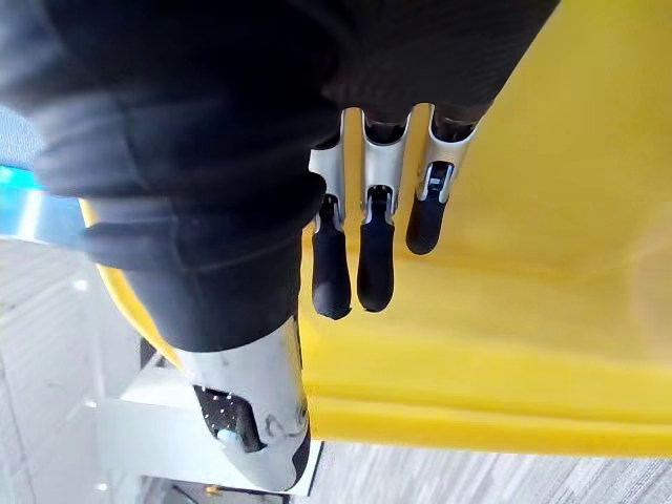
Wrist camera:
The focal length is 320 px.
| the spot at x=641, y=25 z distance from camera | 10.6cm |
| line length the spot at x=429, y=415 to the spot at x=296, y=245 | 11.2cm |
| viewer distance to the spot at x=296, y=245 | 6.3cm |
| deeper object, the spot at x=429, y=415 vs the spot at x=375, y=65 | The spot at x=429, y=415 |
